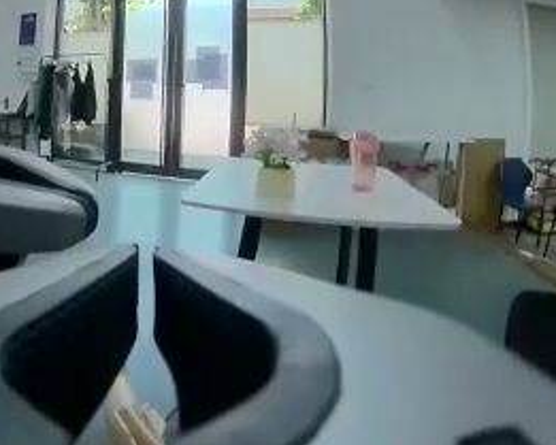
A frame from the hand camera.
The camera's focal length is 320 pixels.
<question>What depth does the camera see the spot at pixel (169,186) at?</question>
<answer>about 3.78 m</answer>
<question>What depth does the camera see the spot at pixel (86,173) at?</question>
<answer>about 3.64 m</answer>
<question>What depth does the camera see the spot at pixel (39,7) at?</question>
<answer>about 2.67 m</answer>
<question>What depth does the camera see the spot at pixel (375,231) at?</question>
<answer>about 1.02 m</answer>
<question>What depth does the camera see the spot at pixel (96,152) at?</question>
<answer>about 3.77 m</answer>
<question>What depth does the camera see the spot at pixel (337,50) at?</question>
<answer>about 3.19 m</answer>
